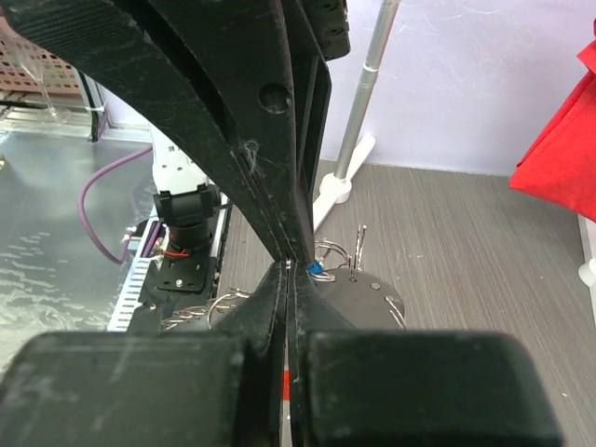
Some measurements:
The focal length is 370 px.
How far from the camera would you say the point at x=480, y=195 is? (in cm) 75.6 centimetres
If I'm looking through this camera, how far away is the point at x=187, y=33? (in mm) 71 millimetres
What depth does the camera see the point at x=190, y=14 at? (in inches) 2.6 inches
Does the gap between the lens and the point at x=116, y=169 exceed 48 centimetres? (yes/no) yes
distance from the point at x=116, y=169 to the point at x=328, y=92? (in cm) 66.0 centimetres
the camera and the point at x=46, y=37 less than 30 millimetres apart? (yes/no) no
